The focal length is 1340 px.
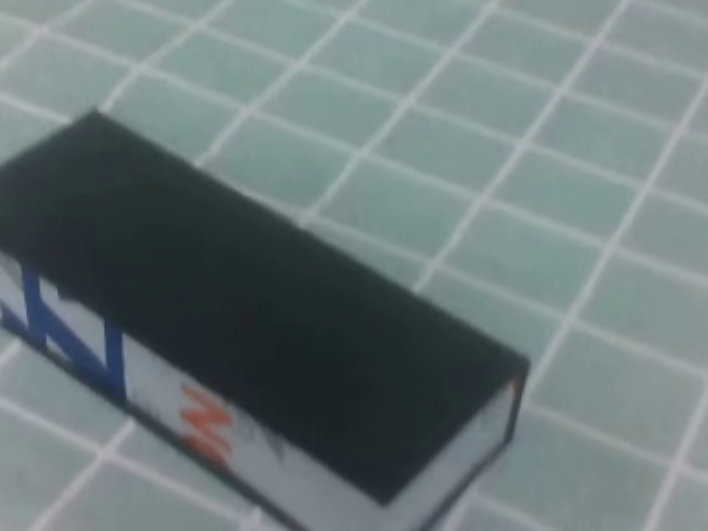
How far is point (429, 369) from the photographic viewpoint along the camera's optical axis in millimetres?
369

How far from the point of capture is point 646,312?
44.1 cm

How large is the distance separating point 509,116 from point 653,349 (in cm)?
12.4

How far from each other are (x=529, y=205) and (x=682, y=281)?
0.06 meters

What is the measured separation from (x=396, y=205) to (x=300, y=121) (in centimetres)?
5.7

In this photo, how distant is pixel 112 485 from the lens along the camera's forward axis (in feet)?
1.23

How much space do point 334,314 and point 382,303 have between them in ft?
0.05

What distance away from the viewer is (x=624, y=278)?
0.45m

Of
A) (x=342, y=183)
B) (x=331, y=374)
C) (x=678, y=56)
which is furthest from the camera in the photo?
(x=678, y=56)

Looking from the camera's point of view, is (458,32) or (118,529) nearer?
(118,529)

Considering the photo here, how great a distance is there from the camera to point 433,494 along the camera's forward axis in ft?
1.19

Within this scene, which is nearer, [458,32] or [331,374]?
[331,374]

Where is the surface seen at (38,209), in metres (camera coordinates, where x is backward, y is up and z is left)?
(-0.402, 0.017, 0.094)

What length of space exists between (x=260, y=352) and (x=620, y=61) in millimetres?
248

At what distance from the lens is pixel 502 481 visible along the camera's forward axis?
387 millimetres

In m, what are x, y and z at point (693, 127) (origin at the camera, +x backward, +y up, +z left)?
(-0.517, 0.053, -0.130)

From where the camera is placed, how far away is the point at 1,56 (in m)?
0.52

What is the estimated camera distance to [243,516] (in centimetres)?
37.0

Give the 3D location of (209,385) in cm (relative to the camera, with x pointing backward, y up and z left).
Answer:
(-35.9, -3.2, 3.8)

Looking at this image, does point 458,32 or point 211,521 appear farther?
point 458,32

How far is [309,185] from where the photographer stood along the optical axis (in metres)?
0.47

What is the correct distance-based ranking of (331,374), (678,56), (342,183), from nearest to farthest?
(331,374)
(342,183)
(678,56)

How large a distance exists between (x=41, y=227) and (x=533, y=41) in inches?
9.56
